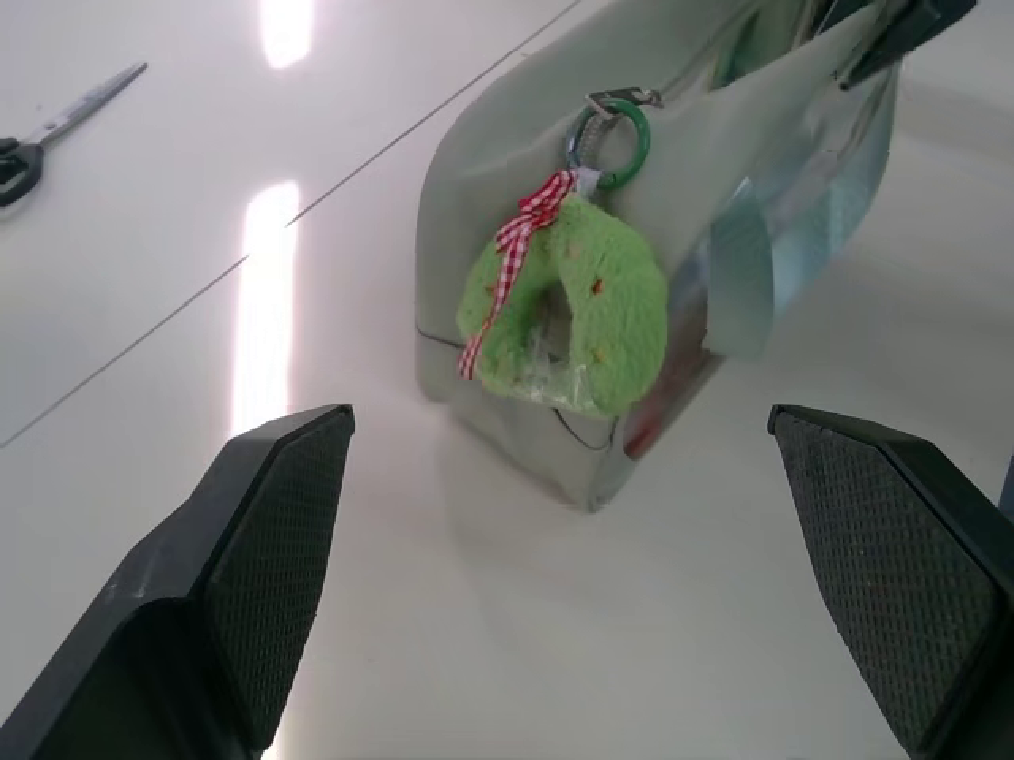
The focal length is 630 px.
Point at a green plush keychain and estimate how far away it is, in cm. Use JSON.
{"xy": [564, 241], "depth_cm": 15.9}
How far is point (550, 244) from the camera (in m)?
0.162
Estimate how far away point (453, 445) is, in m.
0.282
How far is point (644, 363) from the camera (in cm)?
15.7
